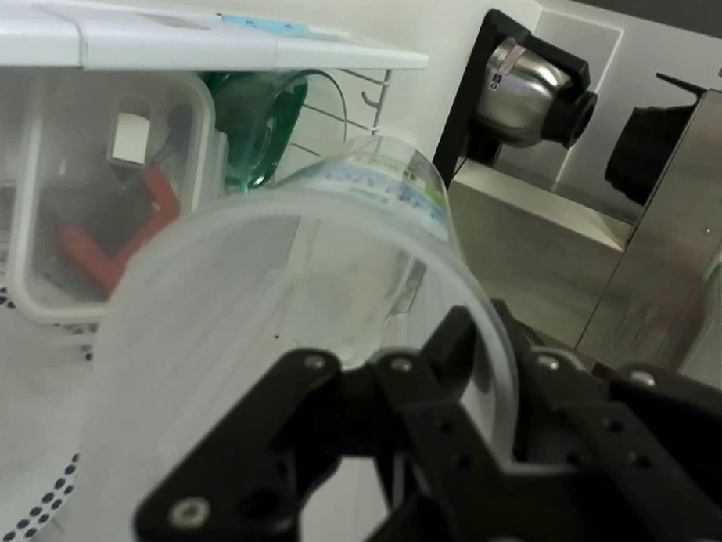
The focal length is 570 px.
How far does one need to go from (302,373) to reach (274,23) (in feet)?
1.26

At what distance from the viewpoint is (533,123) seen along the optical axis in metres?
0.95

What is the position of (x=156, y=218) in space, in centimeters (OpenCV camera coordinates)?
(-13.4, -3.4, 37.7)

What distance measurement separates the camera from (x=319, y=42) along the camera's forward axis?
40.1 cm

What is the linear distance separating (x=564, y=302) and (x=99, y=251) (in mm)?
757

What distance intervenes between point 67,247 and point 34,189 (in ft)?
0.15

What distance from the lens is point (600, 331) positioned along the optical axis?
900 mm

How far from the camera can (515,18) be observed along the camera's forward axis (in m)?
1.01

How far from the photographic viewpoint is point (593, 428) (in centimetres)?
9.6

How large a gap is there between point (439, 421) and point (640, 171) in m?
0.88

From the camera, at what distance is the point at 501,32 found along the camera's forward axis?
3.038 feet

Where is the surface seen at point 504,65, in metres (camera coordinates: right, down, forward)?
(0.232, -0.331, 0.929)

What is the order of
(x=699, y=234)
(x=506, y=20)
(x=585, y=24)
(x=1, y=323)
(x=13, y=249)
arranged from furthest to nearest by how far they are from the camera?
(x=585, y=24) > (x=506, y=20) > (x=699, y=234) > (x=1, y=323) > (x=13, y=249)

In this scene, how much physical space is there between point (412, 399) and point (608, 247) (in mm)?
841

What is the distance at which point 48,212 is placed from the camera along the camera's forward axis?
320 mm

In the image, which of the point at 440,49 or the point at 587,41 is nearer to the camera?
the point at 440,49

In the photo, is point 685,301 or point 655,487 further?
point 685,301

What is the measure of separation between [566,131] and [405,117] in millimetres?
293

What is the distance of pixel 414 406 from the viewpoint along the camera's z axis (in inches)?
4.00

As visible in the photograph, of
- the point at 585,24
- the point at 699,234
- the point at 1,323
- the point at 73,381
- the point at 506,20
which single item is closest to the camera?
the point at 1,323

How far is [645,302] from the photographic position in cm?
86.0

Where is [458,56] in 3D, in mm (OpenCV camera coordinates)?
(151, -333, 893)
